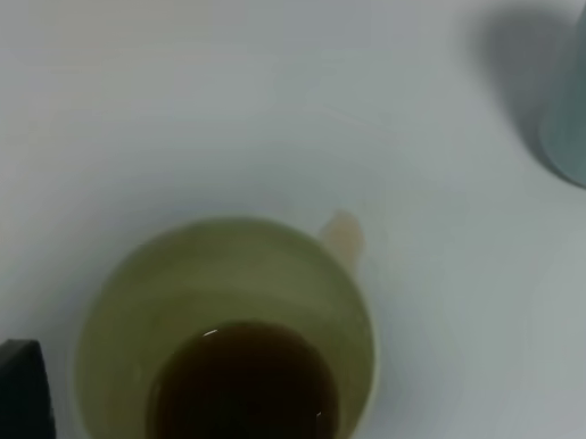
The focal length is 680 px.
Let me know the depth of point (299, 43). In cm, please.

The camera sees point (299, 43) at a depth of 34 cm.

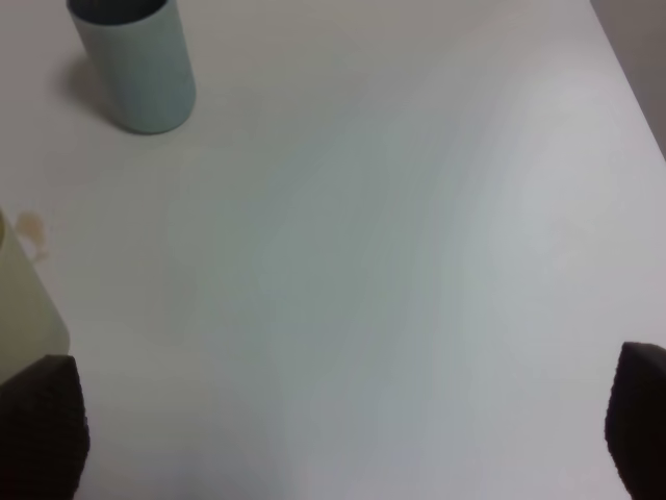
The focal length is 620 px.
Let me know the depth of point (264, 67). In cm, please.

The camera sees point (264, 67) at a depth of 52 cm.

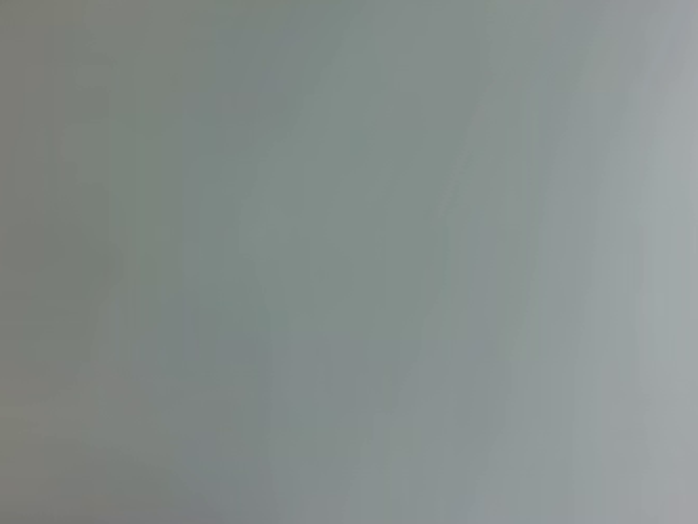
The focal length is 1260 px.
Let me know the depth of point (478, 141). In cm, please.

The camera sees point (478, 141) at a depth of 42 cm.

